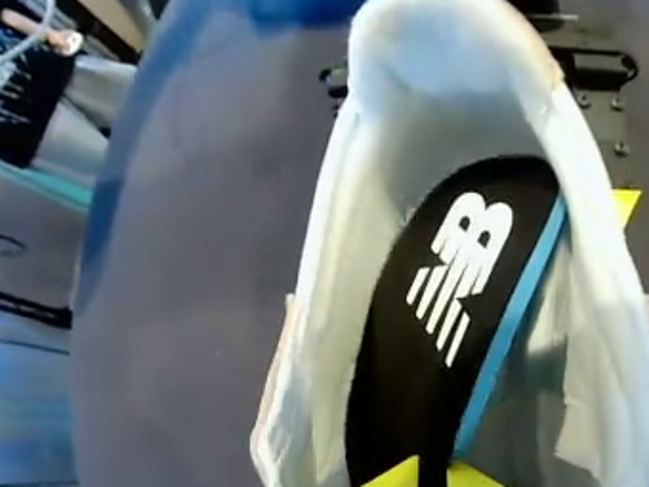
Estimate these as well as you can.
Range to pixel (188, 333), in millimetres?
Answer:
Depth: 251 mm.
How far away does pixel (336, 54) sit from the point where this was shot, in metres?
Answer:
Somewhere near 0.274 m.
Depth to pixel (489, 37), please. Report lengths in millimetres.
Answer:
The camera is 80 mm from pixel (489, 37).
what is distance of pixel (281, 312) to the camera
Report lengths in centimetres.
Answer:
Maybe 21.7 cm.
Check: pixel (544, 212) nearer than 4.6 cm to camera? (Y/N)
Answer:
N
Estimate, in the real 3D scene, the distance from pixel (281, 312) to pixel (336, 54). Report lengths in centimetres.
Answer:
About 18.6 cm.
